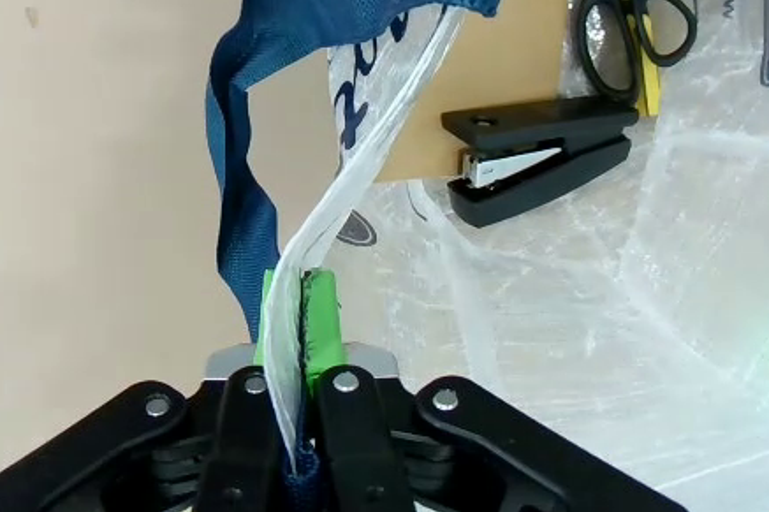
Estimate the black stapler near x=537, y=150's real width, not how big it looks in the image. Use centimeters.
The black stapler near x=537, y=150: about 5.3 centimeters.
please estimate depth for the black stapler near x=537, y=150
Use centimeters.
The camera is 31.9 centimeters from the black stapler near x=537, y=150.
